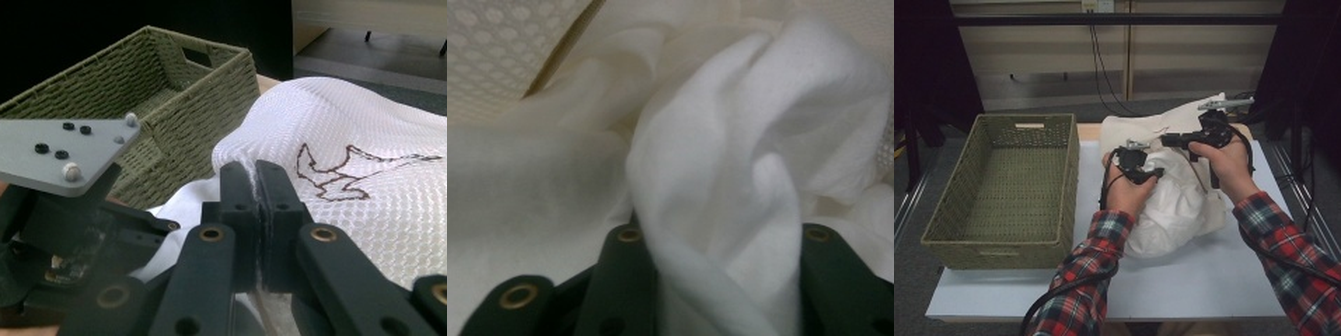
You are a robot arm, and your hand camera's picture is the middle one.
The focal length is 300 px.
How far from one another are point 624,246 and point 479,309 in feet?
0.101

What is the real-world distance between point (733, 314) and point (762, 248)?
1.7 cm

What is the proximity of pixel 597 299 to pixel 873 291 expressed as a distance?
5.3cm

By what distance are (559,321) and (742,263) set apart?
0.140 ft

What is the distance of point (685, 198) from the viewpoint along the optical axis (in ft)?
0.251

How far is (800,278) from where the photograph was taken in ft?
0.225

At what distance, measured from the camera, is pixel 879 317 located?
0.165ft

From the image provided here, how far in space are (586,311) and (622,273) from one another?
0.012 m

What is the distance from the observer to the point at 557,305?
0.064 meters

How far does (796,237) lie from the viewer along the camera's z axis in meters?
0.073

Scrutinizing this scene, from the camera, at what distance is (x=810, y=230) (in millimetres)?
79

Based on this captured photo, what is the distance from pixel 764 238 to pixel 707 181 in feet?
0.065

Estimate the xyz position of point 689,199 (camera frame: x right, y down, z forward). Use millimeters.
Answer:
(5, 8, 77)

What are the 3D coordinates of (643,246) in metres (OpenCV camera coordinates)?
(-0.007, 0.019, 0.074)

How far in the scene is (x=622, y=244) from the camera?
7.6cm

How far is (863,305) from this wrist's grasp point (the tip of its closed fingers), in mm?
67

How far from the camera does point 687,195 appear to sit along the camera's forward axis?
7.7cm

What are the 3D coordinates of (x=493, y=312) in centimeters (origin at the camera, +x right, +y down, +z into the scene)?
(-3.3, 2.7, 5.6)

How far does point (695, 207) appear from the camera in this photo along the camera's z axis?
0.252 feet
